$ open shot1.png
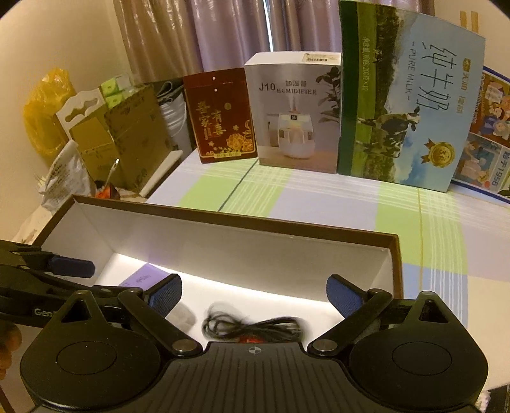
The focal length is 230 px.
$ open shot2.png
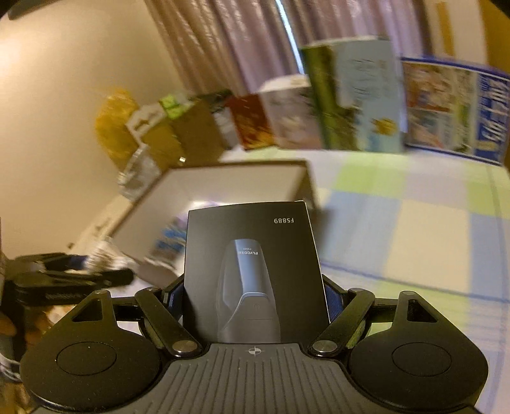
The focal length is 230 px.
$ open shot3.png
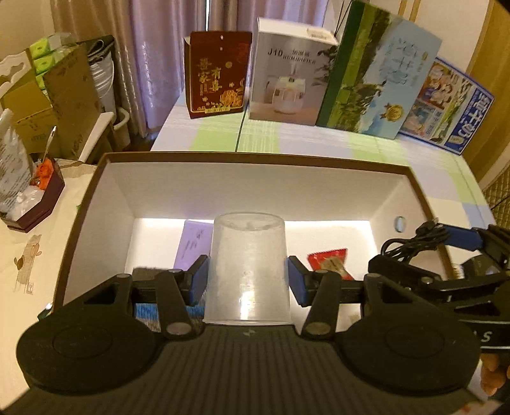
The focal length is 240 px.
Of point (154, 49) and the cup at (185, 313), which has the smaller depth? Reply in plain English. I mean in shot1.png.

That would be the cup at (185, 313).

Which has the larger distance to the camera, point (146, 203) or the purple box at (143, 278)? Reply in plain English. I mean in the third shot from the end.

The purple box at (143, 278) is the more distant one.

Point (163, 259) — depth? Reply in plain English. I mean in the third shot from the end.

Its depth is about 26.1 cm.

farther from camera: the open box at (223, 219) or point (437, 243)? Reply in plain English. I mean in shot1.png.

Point (437, 243) is farther.

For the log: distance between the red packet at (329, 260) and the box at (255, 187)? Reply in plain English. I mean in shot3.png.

Looks like 12.1 cm.

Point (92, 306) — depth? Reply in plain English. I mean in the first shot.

It's 6.6 cm away.

